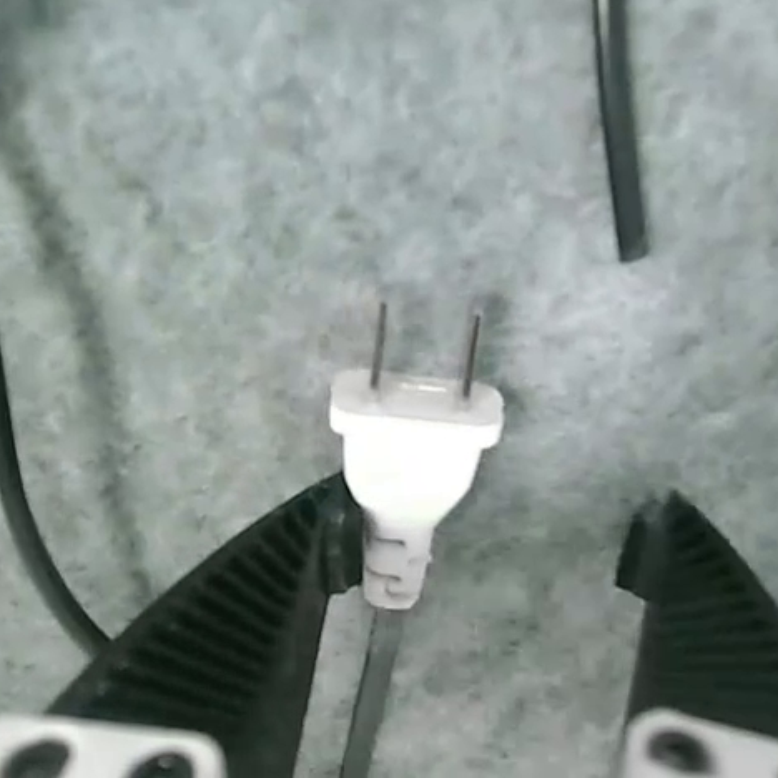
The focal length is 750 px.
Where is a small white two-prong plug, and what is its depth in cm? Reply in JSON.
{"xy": [414, 438], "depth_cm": 10.6}
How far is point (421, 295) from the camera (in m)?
0.112
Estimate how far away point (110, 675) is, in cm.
8.2
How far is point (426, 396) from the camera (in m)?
0.112
